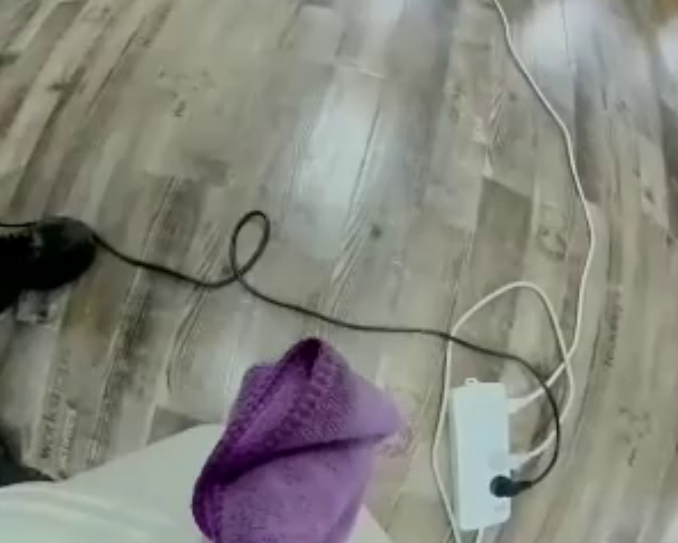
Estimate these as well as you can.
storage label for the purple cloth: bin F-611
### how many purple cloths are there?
there's one purple cloth.

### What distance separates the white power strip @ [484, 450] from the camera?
45.5 centimeters

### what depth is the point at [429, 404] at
49.0 centimeters

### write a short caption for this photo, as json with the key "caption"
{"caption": "a purple cloth above a wood-look floor with cables running across it"}

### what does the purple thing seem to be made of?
it seems to be made of a soft, textured fabric.

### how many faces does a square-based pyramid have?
a square-based pyramid has five faces.

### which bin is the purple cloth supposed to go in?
it should go in bin F-611.

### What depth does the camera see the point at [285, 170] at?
56.3 centimeters

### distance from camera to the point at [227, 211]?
53.0 centimeters

